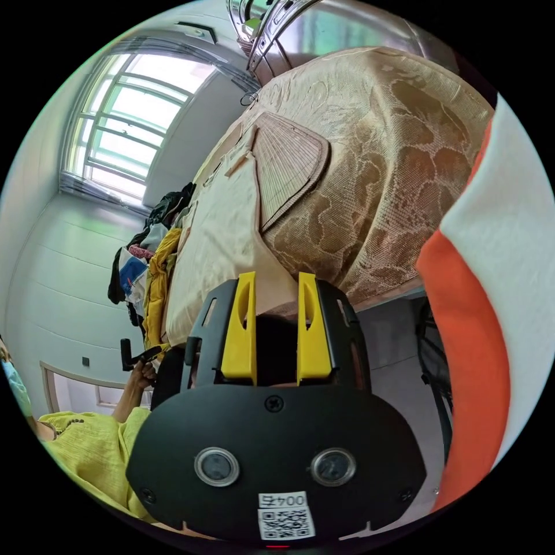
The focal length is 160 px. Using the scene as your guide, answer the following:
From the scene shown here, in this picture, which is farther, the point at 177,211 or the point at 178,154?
the point at 178,154

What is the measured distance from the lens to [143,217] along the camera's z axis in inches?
97.13

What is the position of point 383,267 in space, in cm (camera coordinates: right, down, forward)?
(11.3, -1.3, 14.9)

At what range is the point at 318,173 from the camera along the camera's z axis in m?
0.17

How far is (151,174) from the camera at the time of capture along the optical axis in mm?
1942

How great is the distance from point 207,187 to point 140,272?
764mm

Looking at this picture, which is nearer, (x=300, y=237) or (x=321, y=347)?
(x=321, y=347)

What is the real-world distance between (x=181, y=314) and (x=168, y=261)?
0.58 m

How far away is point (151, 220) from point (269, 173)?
140.4 centimetres

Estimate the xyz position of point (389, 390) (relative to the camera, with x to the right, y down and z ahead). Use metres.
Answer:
(0.499, 0.484, 0.502)

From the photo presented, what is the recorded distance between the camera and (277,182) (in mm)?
247

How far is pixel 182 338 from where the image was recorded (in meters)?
0.52

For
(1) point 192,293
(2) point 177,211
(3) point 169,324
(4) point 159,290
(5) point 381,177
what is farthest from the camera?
(2) point 177,211

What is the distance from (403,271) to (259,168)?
14.86 inches

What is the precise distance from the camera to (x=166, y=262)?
872 mm

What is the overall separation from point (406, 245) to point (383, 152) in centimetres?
11.0

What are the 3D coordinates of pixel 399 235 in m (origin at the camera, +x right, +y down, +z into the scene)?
(0.119, -0.043, 0.125)

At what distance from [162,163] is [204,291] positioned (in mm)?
3026

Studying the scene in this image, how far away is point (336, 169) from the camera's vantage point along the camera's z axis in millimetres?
162

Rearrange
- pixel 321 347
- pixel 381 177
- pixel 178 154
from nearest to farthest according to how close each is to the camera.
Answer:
1. pixel 321 347
2. pixel 381 177
3. pixel 178 154

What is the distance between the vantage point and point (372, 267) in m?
0.15

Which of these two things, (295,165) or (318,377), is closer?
(318,377)

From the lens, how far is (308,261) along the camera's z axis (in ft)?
0.69
